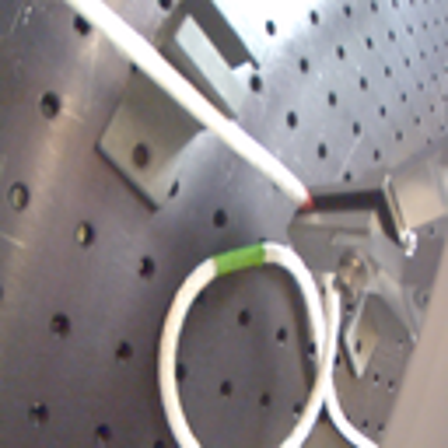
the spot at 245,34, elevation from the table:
3 cm.
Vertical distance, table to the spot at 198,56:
3 cm.
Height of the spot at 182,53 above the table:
3 cm.
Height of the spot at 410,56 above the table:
0 cm.
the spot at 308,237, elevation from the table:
4 cm.
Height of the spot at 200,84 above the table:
2 cm.
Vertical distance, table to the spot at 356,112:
0 cm.
